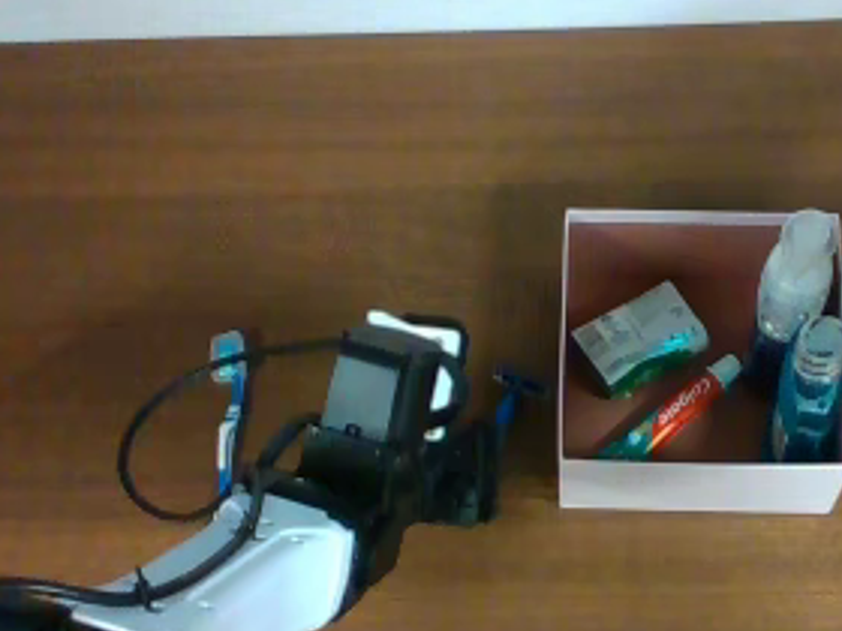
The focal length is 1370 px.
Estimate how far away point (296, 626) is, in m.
0.627
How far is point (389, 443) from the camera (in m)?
0.722
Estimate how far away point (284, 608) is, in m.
0.603
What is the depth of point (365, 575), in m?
0.685
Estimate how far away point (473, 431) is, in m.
0.840
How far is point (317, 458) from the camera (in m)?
0.729
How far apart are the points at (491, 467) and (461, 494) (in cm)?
2.8
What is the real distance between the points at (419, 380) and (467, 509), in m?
0.137
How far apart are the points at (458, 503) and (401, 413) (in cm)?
12.7
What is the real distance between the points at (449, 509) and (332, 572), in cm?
21.3
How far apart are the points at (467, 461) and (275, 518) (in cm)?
22.3
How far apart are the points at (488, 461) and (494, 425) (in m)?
0.023
